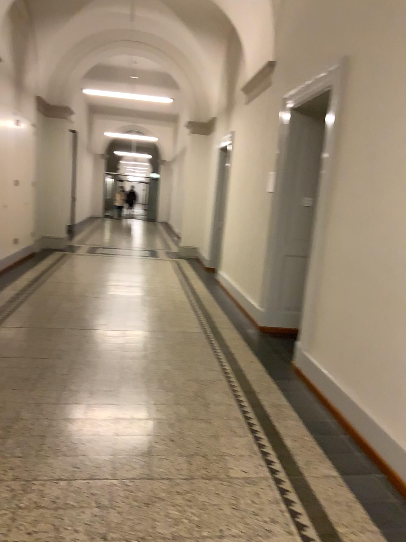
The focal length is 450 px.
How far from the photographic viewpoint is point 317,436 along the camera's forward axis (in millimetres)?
2756

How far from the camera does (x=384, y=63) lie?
291cm

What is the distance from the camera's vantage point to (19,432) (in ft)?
8.34

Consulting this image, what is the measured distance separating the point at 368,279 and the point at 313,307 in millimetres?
917

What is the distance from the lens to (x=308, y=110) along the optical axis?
449cm

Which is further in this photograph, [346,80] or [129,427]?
[346,80]

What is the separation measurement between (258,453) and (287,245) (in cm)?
263

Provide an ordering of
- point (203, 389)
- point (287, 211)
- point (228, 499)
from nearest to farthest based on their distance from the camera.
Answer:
point (228, 499), point (203, 389), point (287, 211)

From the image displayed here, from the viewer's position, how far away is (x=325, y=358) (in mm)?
3510

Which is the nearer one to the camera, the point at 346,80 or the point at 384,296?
the point at 384,296

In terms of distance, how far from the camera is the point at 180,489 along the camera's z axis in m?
2.17

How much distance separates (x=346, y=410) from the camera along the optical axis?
2955 millimetres

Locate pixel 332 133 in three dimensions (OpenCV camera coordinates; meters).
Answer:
(1.08, -1.09, 3.74)

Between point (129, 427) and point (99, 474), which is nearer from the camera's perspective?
point (99, 474)

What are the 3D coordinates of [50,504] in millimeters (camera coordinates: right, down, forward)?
(-674, 1061, 1996)

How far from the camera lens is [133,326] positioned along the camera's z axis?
4656mm

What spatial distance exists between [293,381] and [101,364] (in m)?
1.55

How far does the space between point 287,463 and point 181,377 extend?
4.03ft

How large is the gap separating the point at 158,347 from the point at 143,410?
47.5 inches

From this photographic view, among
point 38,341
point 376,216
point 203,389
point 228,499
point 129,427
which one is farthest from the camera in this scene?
point 38,341

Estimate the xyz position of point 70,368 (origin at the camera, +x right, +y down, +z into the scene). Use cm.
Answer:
(-102, 80, 347)

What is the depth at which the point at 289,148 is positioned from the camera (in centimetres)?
466

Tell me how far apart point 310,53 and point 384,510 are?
3897 millimetres
